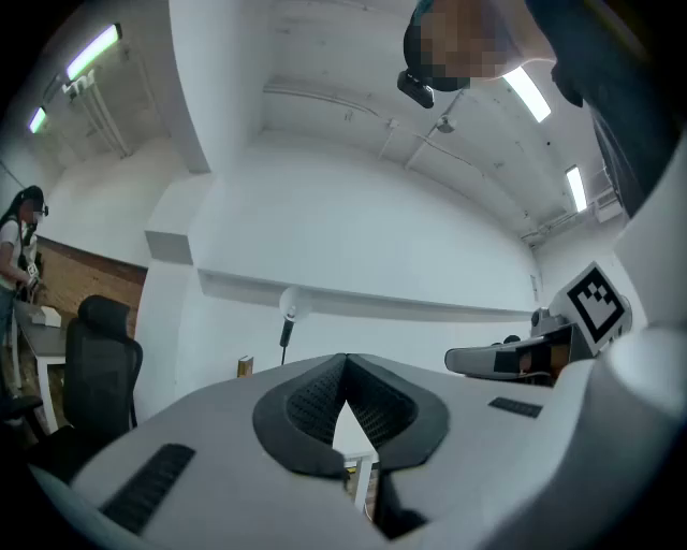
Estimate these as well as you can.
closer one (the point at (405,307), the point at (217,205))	The point at (217,205)
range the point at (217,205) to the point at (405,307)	1.72 meters
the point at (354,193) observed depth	1.37 meters
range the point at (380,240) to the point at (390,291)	0.43 meters
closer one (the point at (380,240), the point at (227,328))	The point at (227,328)
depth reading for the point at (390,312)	1.31 meters
